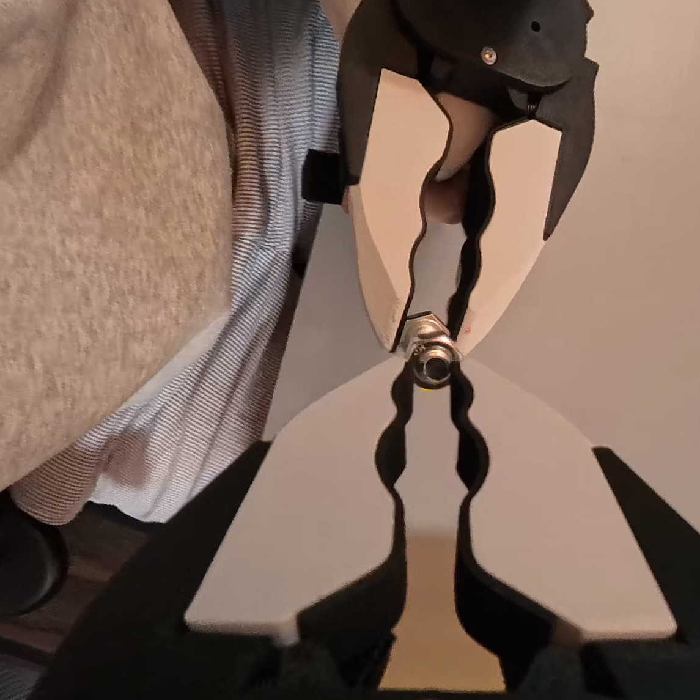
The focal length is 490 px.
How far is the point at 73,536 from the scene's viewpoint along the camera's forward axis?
1.166 m

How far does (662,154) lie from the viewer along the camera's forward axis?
0.298 metres

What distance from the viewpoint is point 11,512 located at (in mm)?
471

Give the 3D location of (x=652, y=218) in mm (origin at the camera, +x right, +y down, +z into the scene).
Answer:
(199, -86, 300)

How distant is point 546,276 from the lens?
0.308 metres

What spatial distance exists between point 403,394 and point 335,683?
6.7 cm

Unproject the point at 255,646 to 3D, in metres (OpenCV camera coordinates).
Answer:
(-0.011, 0.038, 0.062)

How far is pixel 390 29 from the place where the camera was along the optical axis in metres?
0.178

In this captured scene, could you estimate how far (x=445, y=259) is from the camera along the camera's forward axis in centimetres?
31.2

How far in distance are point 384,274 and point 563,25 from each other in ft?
0.372

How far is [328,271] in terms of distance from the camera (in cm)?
31.7

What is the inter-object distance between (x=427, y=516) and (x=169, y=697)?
284mm

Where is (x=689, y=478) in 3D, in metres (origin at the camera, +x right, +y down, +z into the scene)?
(0.242, 0.091, 0.307)

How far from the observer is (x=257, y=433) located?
0.407 m

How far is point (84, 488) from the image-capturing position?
0.399 metres
